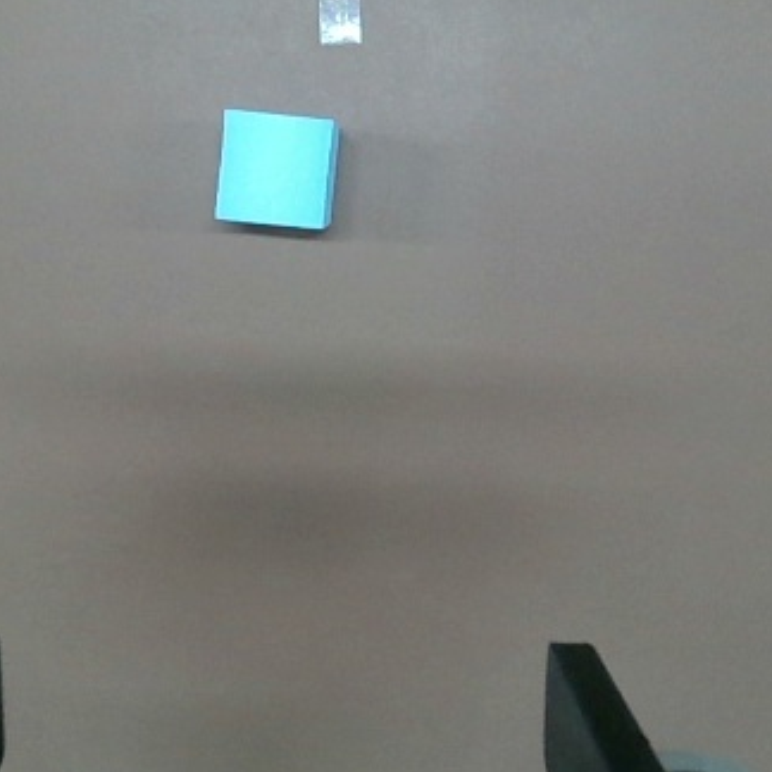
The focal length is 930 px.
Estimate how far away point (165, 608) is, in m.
0.61
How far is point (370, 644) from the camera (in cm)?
61.4
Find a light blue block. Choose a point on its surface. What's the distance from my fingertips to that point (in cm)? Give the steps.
Where the fingertips would meet: pixel (278, 659), depth ≈ 16.4 cm
Light blue block: pixel (277, 156), depth ≈ 53.4 cm
Forward = object depth − fingertip depth = 53.4 − 16.4 = 37.0 cm
Right of the fingertips ≈ -2.4 cm
Down from the fingertips ≈ -15.1 cm
Total distance = √(forward² + right² + down²) = √(37.0² + (-2.4)² + (-15.1)²) = 40.0 cm
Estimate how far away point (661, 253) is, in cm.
57.1
